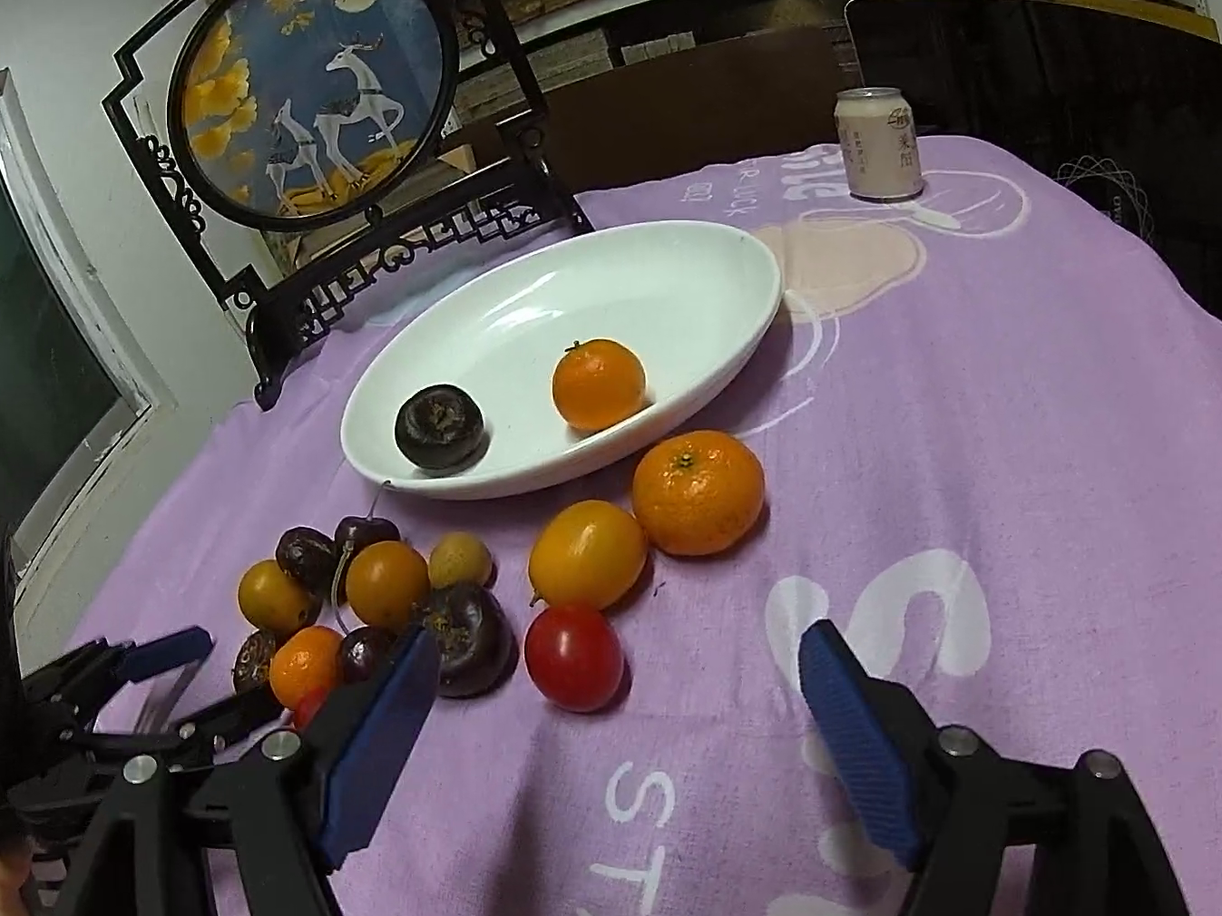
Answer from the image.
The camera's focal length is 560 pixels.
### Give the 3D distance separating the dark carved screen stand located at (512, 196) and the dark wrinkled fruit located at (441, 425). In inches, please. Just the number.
14.8

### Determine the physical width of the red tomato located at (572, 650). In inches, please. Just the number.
1.1

